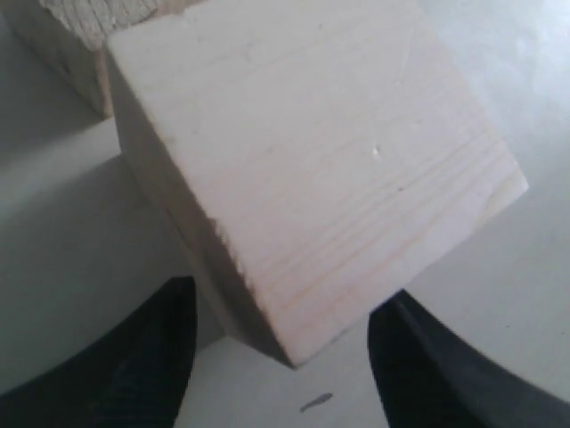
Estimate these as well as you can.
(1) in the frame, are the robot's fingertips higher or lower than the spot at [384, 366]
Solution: higher
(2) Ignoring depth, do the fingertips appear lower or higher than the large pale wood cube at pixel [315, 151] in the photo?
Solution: lower
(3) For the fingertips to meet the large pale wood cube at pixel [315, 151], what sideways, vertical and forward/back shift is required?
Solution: right by 0.005 metres, up by 0.047 metres and back by 0.009 metres
